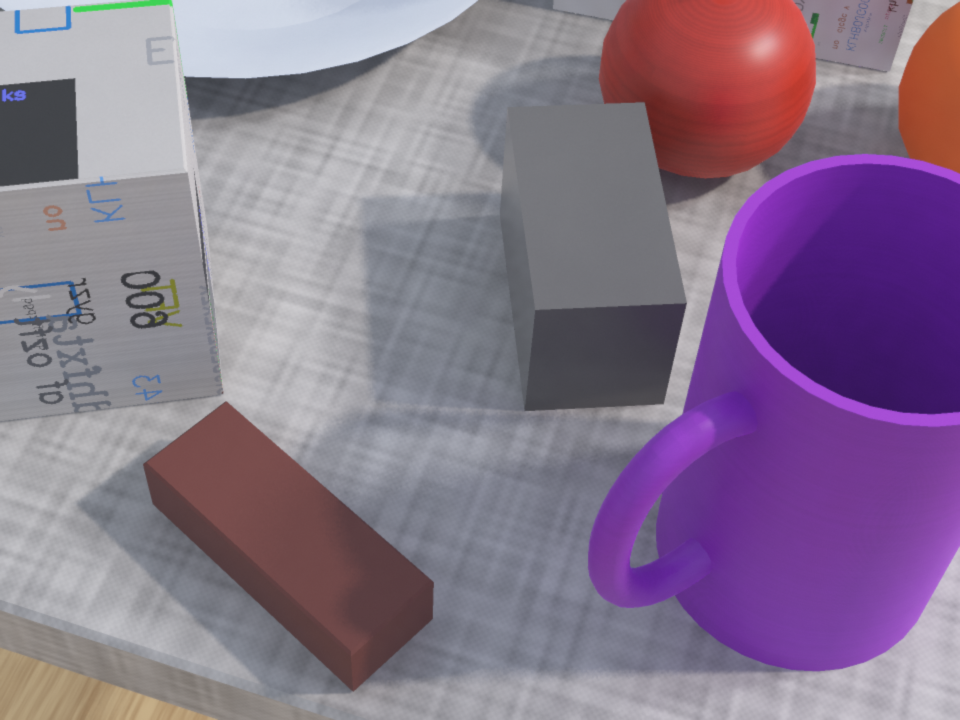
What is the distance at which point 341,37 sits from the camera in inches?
20.81

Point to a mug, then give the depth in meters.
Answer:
[804, 461], 0.339 meters

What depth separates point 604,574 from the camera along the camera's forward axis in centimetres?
36.0

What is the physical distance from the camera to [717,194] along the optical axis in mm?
510

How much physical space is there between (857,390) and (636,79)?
11.9cm

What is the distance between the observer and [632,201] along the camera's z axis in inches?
17.40

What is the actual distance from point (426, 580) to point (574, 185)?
0.405ft

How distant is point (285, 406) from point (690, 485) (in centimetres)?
12.9

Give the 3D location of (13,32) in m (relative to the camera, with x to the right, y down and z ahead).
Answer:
(-0.121, -0.085, 0.405)

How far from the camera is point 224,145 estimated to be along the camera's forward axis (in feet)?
1.688

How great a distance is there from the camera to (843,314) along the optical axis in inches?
15.99

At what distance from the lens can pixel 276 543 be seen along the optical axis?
40.1 cm

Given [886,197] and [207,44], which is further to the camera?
[207,44]

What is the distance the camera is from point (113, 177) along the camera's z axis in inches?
14.84

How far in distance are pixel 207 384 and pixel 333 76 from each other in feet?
0.456

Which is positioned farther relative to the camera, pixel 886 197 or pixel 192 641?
pixel 192 641

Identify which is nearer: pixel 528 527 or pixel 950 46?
pixel 528 527

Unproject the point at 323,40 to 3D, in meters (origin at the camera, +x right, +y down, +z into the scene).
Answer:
(-0.053, -0.108, 0.529)
